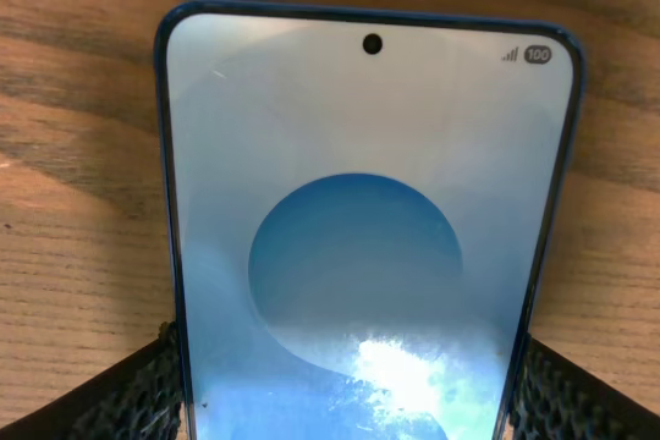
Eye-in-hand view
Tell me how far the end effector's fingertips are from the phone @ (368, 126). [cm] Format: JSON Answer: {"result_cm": 5.6}
